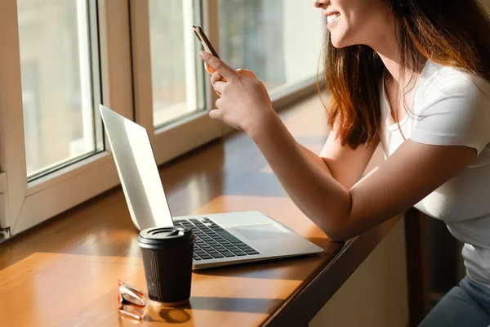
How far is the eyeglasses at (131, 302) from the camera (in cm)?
228.2
